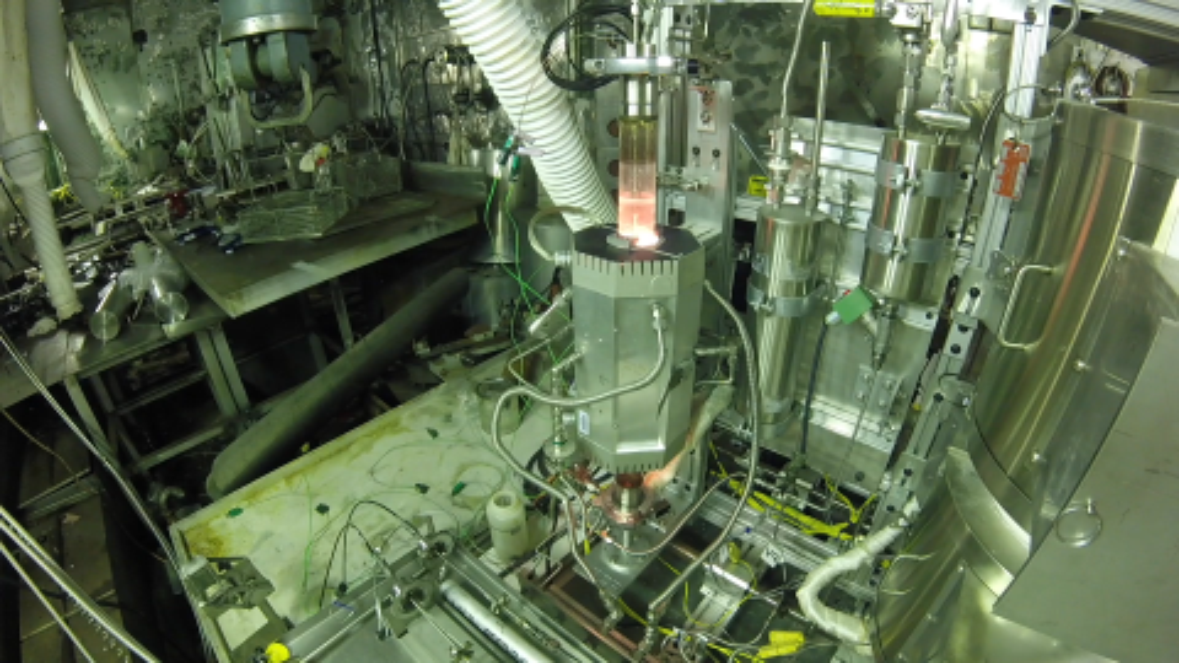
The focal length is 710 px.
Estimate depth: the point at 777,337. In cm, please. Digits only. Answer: 124.5
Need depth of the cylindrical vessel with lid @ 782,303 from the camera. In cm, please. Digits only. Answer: 120.8
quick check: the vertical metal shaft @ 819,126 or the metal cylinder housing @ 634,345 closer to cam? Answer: metal cylinder housing
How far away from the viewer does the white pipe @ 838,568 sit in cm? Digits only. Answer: 99.7
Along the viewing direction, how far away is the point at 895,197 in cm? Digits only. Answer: 112.8
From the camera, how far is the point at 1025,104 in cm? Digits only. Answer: 102.9
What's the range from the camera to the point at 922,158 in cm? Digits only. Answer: 108.1
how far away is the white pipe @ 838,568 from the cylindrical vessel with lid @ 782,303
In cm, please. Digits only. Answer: 43.6
